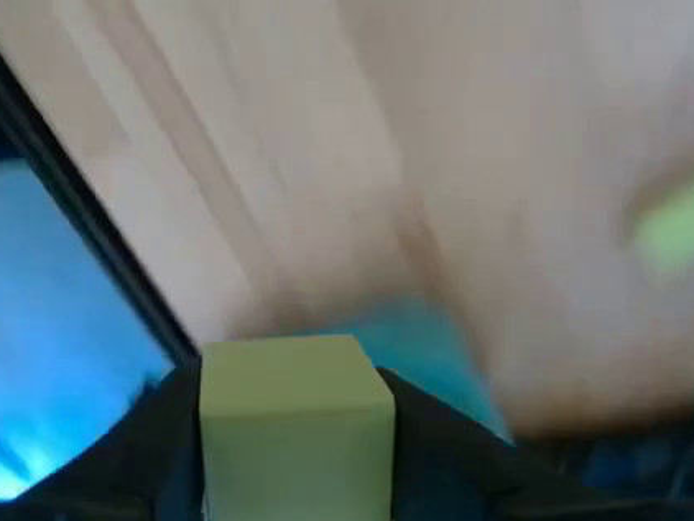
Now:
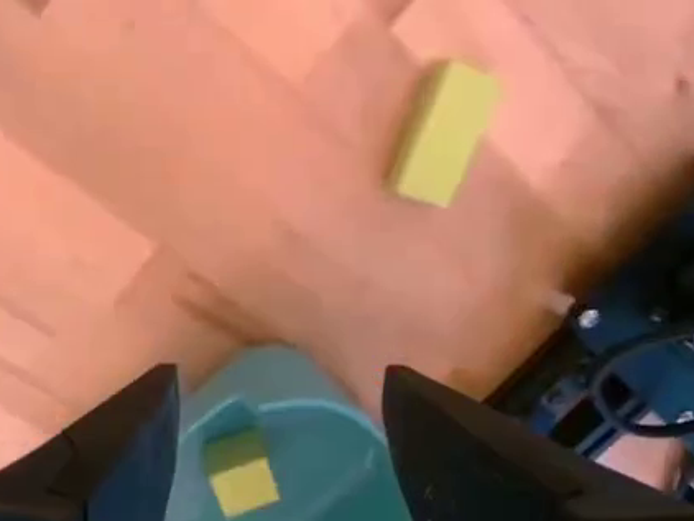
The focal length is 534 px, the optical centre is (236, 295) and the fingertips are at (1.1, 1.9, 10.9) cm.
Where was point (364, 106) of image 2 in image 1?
[653, 160]
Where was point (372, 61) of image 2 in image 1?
[686, 130]
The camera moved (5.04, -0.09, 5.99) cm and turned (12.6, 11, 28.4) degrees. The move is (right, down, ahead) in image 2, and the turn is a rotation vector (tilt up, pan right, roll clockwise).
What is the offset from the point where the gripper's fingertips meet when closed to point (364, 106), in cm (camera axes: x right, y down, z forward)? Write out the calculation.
In image 1: (653, 160)
Lens distortion: small
With the camera's turn undone = (653, 160) rotated by (-12.6, -11, -28.4) degrees = (426, 154)
Shift in x = 426 - 364 = 62 px
Pixels from centre = 426 - 236 = 190 px
Depth = (focal length · move right - pixels from centre · move ahead) / shift = (534 · 5.04 - 190 · 5.99) / 62 = (2691.36 - 1138.1) / 62 = 1553.26 / 62 = 25.1 cm
Right of the camera ≈ 6.0 cm
Down from the camera ≈ -9.0 cm
Offset = (right, down, depth) - fingertips = (6.0, -9.0, 25.1) - (1.1, 1.9, 10.9) = (4.9, -10.9, 14.2) cm
Would closing now pinch that exact spot? no
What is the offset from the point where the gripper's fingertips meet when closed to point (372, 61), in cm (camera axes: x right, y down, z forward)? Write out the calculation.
In image 1: (686, 130)
Lens distortion: small
With the camera's turn undone = (686, 130) rotated by (-12.6, -11, -28.4) degrees = (434, 123)
Shift in x = 434 - 372 = 62 px
Pixels from centre = 434 - 236 = 198 px
Depth = (focal length · move right - pixels from centre · move ahead) / shift = (534 · 5.04 - 198 · 5.99) / 62 = (2691.36 - 1186.02) / 62 = 1505.34 / 62 = 24.3 cm
Right of the camera = (x - centre x) · depth / focal length = (372 - 236) · 24.3 / 534 = 6.2 cm
Down from the camera = (y - centre y) · depth / focal length = (61 - 295) · 24.3 / 534 = -10.6 cm
Offset = (right, down, depth) - fingertips = (6.2, -10.6, 24.3) - (1.1, 1.9, 10.9) = (5.1, -12.5, 13.4) cm
Would closing now pinch that exact spot? no
